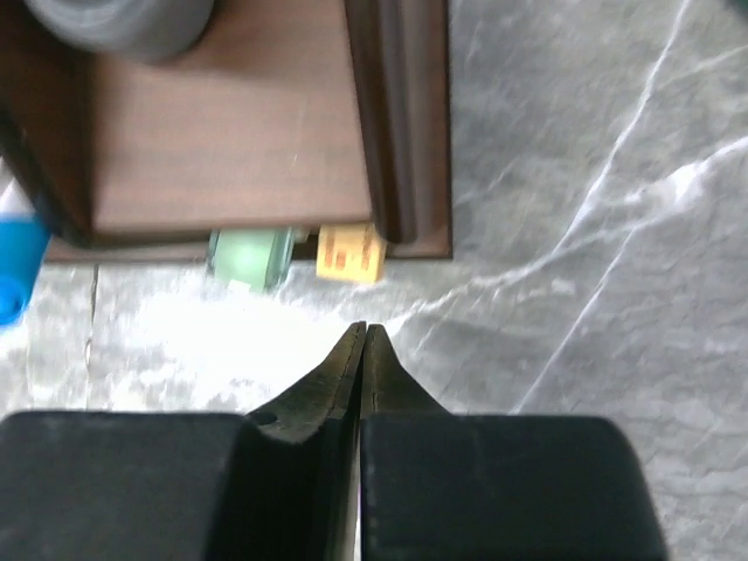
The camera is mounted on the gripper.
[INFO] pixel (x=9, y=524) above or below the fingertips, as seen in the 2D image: below
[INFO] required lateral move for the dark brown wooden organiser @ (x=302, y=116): left
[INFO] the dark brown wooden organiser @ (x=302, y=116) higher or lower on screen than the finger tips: higher
